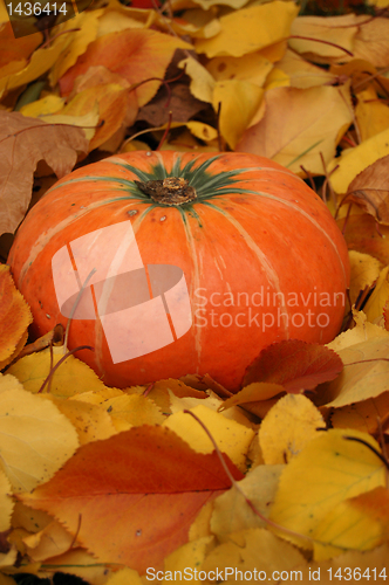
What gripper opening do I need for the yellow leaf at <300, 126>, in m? About 0.062 meters.
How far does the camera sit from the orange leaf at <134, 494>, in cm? I'd say 30.9 centimeters.
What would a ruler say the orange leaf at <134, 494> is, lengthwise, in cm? close to 8.7 centimeters
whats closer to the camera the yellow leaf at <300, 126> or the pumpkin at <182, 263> It looks like the pumpkin is nearer.
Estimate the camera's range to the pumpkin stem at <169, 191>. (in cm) That's 40.8 centimeters.
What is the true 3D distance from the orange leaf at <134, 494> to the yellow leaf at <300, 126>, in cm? approx 28.9 centimeters
